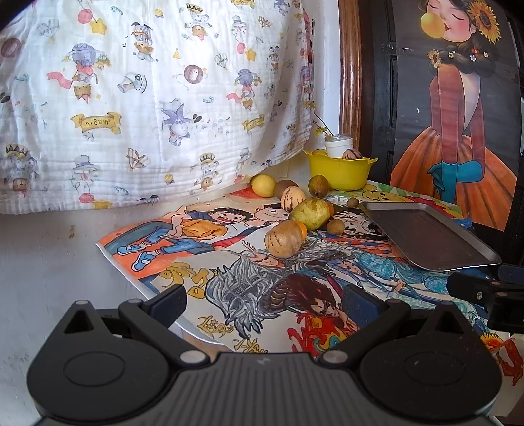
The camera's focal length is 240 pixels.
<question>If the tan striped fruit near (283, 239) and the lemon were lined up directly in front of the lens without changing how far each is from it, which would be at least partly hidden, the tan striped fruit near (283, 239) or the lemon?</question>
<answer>the lemon</answer>
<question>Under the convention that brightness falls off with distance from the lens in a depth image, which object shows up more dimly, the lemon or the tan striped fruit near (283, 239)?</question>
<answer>the lemon</answer>
